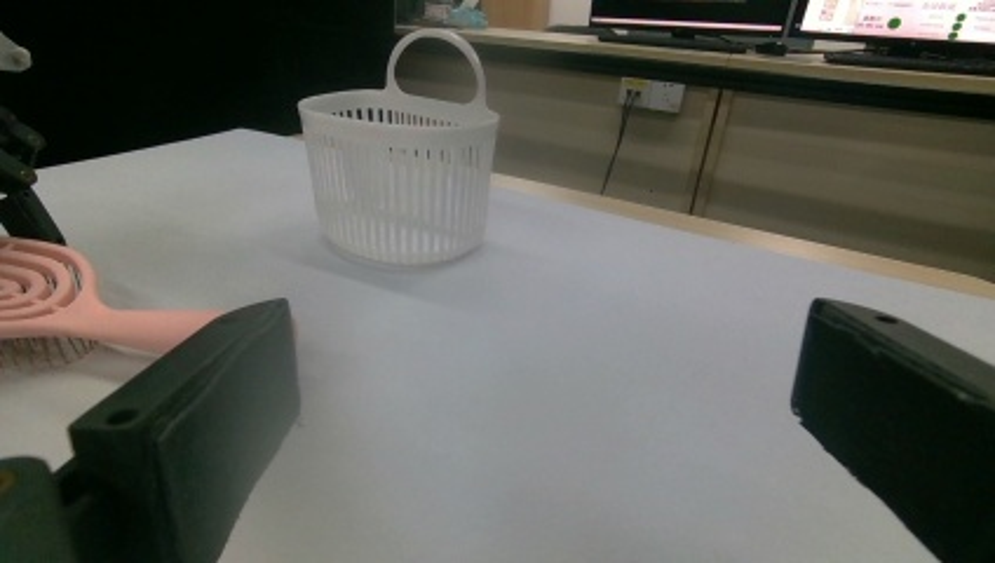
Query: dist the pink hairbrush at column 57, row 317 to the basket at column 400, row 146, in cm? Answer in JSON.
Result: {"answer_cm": 18.4}
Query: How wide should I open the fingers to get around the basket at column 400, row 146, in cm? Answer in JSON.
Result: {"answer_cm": 12.3}
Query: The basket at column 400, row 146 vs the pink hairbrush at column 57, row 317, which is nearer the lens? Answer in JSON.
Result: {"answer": "pink hairbrush"}
